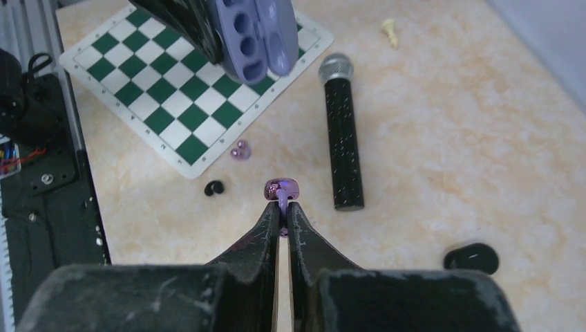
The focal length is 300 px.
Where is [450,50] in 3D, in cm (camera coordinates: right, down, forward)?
(25.8, -19.4, 48.7)

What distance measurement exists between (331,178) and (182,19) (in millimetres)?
281

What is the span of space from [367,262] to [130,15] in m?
0.56

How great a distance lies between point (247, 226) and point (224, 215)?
36mm

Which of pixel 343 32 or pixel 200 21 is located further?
pixel 343 32

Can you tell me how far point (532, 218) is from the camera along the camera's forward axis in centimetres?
39.4

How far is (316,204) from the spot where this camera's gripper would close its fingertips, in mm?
261

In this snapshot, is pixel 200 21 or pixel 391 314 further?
pixel 200 21

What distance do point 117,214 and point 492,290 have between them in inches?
18.16

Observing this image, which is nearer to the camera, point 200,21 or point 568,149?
point 200,21

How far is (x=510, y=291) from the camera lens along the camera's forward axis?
36.5 centimetres

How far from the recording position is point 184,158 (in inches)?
16.95

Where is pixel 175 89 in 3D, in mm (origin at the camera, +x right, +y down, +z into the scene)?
(-187, -124, 470)

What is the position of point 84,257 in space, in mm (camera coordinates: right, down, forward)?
(-273, 117, 387)

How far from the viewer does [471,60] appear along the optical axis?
0.48 meters

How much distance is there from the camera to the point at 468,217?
396mm

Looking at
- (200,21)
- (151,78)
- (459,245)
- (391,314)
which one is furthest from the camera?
(151,78)

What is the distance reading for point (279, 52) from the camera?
0.20m

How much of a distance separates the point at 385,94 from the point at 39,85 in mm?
543

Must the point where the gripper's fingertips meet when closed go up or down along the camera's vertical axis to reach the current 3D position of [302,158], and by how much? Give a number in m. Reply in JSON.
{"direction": "up", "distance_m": 0.035}

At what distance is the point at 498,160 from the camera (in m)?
0.42

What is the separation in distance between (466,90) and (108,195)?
0.56 m

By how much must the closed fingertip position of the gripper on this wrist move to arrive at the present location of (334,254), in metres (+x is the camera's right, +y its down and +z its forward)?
(0.016, 0.004, -0.064)

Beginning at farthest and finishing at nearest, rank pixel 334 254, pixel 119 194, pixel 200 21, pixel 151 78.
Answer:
pixel 151 78, pixel 119 194, pixel 200 21, pixel 334 254

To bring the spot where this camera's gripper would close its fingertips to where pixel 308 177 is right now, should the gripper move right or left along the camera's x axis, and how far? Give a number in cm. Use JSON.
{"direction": "right", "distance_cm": 2.5}

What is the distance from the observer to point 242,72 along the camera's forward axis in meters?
0.20

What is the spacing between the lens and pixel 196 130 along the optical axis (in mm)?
446
